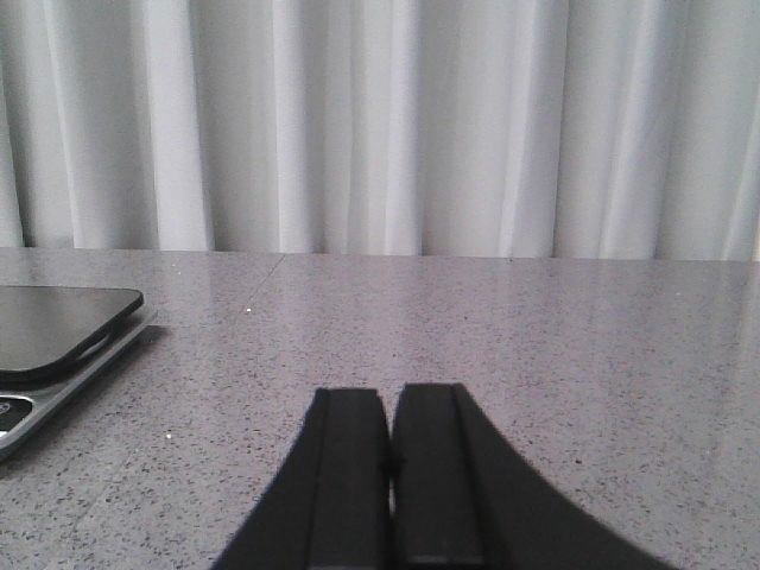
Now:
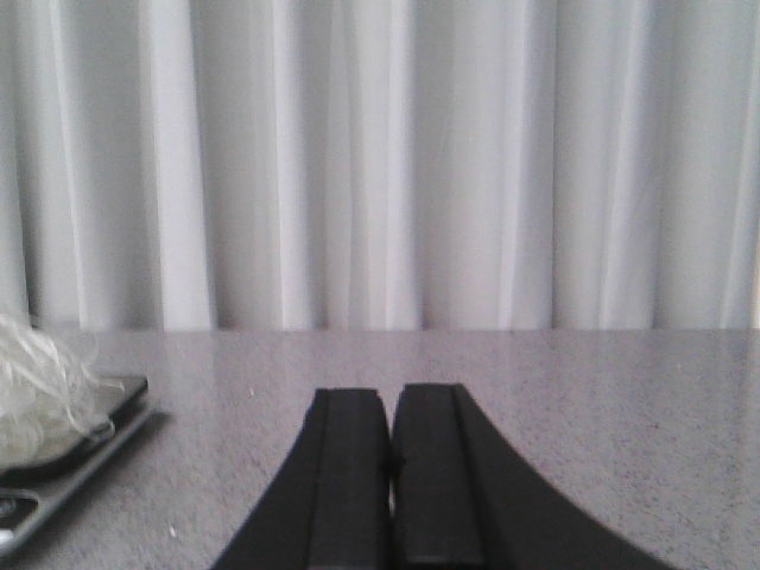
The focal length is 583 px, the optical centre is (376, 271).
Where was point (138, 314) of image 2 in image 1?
[133, 234]
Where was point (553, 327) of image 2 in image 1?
[554, 255]
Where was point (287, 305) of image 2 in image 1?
[285, 227]
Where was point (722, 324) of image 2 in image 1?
[724, 255]
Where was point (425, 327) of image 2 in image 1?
[424, 251]
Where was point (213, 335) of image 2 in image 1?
[209, 255]
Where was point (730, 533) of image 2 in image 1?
[723, 451]
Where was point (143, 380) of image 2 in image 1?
[138, 296]
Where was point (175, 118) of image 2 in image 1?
[166, 24]
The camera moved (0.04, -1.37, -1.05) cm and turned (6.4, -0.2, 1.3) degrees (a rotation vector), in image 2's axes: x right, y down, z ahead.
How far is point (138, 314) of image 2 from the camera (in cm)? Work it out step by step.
In image 1: (133, 234)
Lens distortion: small
With the camera's turn undone = (133, 234) rotated by (-6.4, 0.2, -1.3) degrees = (135, 305)
Parallax in y = 305 - 314 = -9 px, too small to triangulate
Depth ≈ 77.5 cm
